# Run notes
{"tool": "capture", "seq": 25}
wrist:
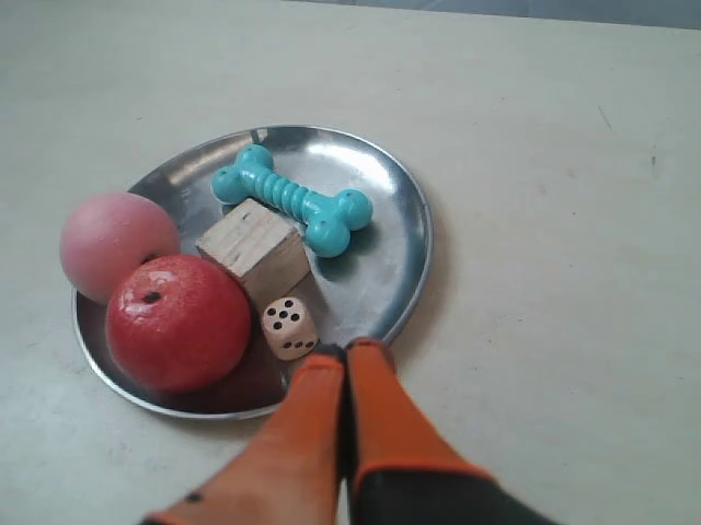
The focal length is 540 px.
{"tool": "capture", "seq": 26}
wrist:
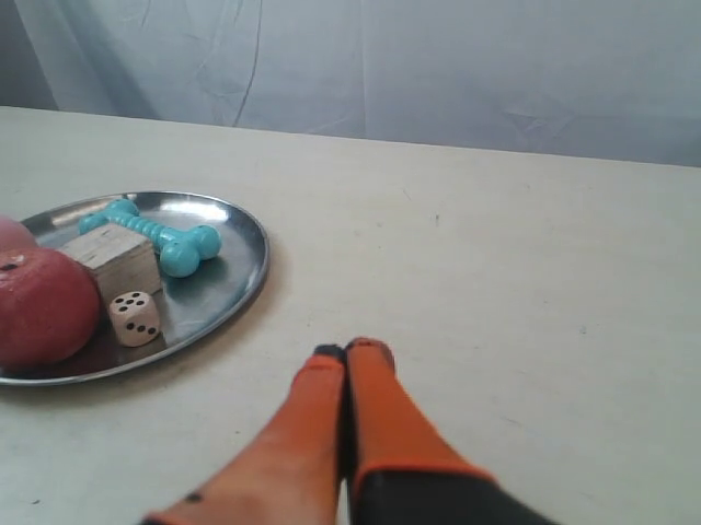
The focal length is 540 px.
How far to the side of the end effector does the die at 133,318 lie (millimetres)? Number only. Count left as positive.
145

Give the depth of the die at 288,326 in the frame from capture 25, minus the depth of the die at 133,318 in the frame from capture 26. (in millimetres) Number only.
-51

